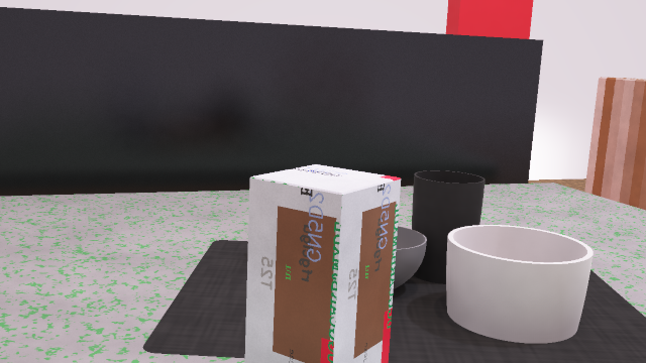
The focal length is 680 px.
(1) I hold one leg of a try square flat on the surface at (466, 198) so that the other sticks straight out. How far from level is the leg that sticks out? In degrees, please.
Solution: 1°
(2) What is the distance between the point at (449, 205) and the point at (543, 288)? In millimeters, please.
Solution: 137 mm
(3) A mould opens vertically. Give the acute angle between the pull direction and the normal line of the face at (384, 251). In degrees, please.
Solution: 90°
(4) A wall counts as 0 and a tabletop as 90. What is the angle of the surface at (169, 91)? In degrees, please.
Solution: 0°
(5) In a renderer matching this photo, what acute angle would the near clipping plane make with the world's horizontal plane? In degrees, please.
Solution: 79°
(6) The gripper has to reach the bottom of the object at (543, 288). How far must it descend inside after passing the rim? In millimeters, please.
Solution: 60 mm
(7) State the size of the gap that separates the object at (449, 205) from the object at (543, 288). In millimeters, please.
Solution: 22 mm
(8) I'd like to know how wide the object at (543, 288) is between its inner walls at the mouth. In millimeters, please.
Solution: 103 mm
